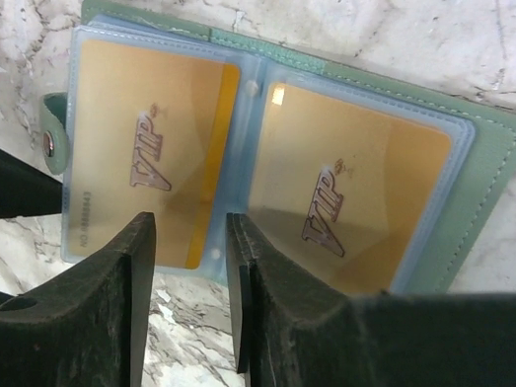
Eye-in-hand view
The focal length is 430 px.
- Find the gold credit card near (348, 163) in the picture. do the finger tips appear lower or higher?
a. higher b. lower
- b.
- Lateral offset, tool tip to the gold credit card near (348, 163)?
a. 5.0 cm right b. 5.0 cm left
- a.
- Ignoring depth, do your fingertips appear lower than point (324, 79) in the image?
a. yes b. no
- a.
